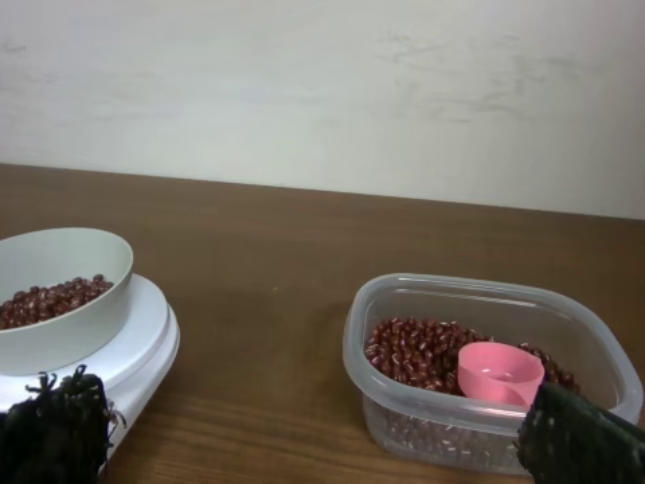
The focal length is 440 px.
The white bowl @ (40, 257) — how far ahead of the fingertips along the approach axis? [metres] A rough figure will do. 0.22 meters.
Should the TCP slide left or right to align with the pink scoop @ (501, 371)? Right.
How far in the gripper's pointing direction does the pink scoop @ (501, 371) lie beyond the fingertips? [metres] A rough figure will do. 0.13 meters.
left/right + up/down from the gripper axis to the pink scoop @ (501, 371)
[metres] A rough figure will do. 0.11 meters right and 0.11 meters down.
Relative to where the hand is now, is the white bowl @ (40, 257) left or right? Left.
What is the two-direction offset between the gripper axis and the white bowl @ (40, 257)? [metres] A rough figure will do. 0.22 meters left and 0.08 meters down.
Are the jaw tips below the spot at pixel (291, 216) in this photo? Yes.
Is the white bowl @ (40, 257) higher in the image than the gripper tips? Yes.
